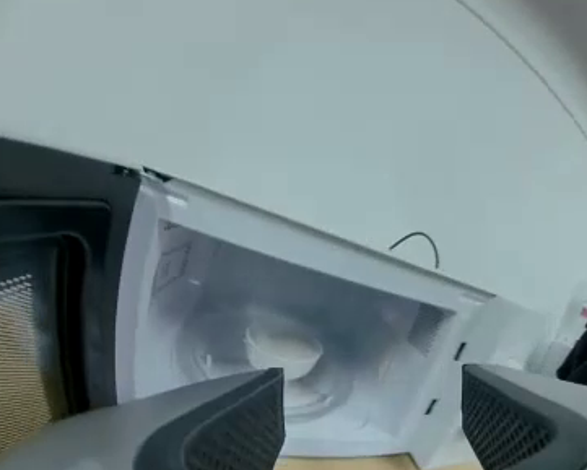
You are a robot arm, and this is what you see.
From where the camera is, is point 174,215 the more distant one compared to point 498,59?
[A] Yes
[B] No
B
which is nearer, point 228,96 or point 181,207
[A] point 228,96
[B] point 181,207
B
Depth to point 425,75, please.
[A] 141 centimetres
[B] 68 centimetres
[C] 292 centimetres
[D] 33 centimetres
B
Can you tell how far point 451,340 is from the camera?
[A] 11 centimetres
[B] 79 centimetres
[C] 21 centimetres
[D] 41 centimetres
C
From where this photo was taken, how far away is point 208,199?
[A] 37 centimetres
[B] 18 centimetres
B
